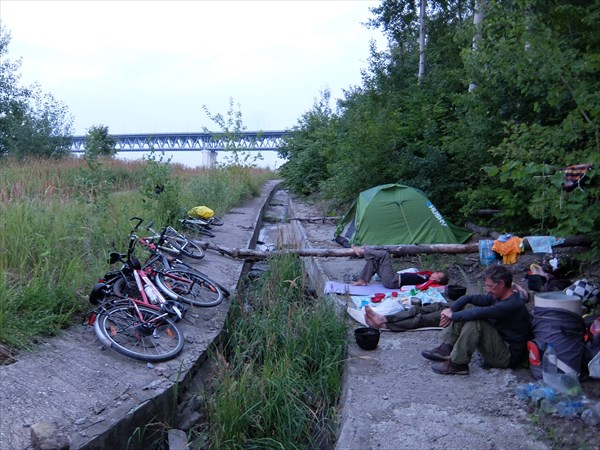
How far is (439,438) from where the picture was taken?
4.07m

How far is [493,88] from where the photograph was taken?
29.5 feet

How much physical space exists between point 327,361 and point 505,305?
5.72 feet

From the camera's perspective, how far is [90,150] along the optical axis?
1211cm

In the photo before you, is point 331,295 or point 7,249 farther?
point 331,295

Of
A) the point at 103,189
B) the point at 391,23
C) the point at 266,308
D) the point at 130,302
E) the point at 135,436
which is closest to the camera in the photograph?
the point at 135,436

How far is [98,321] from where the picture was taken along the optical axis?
5445 millimetres

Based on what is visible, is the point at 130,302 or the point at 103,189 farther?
the point at 103,189

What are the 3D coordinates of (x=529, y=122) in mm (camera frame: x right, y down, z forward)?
(3523, -1573, 8703)

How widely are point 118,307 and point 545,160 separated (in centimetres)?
477

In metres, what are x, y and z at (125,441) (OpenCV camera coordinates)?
(-1.33, 1.65, 4.33)

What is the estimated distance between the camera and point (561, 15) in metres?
6.38

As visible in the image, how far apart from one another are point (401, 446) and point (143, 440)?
2059mm

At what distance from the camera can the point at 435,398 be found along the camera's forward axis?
474 cm

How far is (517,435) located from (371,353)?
6.45 feet

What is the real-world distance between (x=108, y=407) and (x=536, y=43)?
17.3 feet

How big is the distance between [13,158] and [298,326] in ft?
47.8

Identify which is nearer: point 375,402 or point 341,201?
point 375,402

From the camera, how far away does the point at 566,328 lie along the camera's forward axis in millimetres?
4688

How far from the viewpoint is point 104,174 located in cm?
1286

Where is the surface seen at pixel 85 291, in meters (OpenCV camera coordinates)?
(-2.34, 0.73, 6.18)

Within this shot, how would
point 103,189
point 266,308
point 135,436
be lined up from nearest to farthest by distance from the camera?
1. point 135,436
2. point 266,308
3. point 103,189

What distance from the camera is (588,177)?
216 inches
